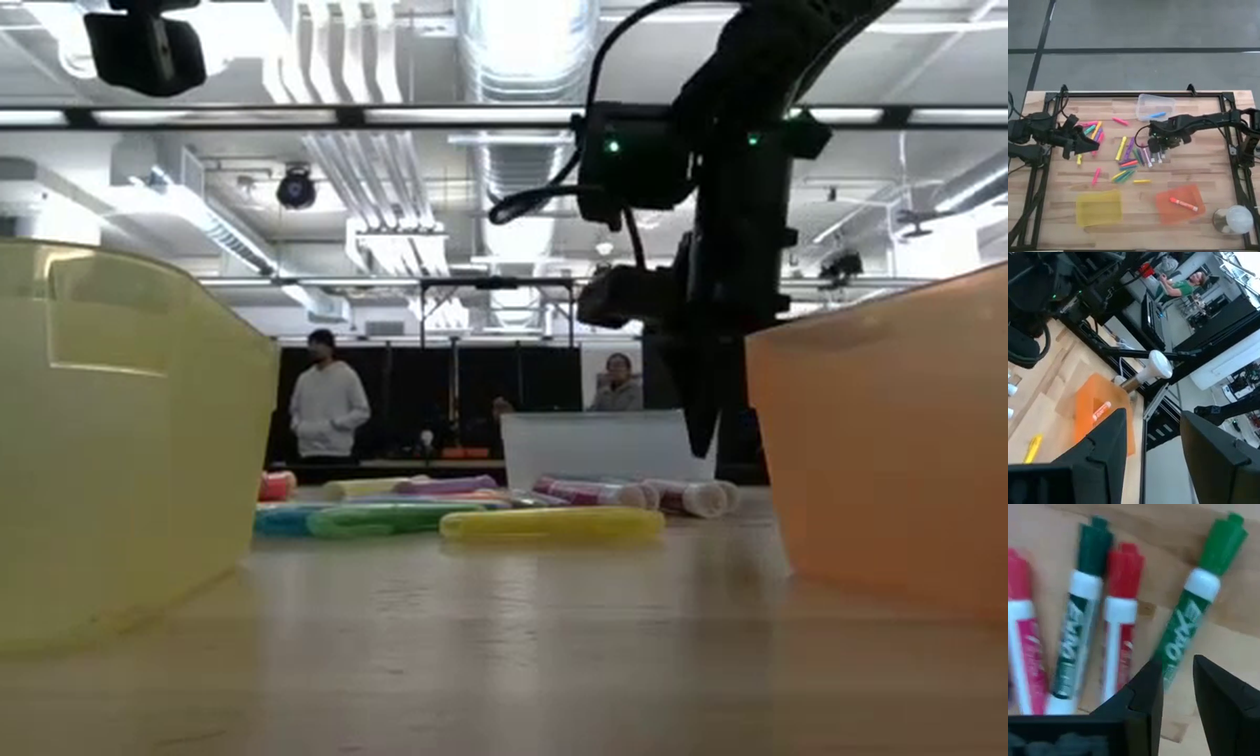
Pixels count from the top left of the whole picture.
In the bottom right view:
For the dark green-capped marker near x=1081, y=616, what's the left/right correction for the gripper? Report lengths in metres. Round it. 0.06 metres to the left
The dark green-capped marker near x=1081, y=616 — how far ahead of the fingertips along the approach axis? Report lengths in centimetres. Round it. around 3 centimetres
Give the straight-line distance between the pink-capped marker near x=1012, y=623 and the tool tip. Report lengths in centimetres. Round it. around 10 centimetres
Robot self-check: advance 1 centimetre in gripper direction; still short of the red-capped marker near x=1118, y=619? yep
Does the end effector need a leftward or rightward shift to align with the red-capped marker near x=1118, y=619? left
